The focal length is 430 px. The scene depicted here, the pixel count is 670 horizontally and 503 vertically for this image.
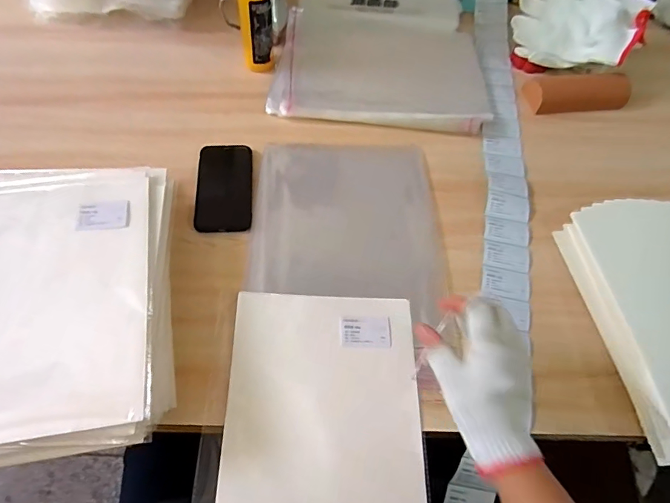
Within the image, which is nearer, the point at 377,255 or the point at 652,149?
the point at 377,255

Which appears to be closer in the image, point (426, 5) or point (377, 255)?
point (377, 255)

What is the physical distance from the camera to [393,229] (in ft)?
2.060

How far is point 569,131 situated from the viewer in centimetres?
77.1

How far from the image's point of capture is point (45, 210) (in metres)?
0.500

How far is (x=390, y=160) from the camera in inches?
27.35

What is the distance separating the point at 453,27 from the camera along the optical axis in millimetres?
878

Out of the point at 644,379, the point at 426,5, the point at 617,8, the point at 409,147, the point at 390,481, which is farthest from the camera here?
the point at 426,5

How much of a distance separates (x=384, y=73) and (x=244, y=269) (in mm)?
453

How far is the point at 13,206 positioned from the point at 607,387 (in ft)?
2.428

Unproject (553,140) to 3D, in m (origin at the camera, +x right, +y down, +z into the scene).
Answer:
(0.360, -0.183, 0.756)

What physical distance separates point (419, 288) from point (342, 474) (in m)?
0.245

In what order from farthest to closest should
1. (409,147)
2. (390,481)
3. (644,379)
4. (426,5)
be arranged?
(426,5) > (409,147) > (644,379) > (390,481)

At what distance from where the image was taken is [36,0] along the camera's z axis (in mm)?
819

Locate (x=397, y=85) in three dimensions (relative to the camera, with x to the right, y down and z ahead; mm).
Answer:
(106, -289, 773)

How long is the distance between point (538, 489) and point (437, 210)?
0.386 metres

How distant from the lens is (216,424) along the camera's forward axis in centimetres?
45.3

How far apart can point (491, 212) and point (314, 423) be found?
391 millimetres

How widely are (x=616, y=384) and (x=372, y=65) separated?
61.8cm

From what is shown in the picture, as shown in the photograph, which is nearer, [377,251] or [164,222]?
[164,222]

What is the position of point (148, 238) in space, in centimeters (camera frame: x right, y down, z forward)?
(-21.9, -1.5, 49.2)

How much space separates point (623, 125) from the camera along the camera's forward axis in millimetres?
795

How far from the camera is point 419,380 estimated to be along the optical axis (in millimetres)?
506
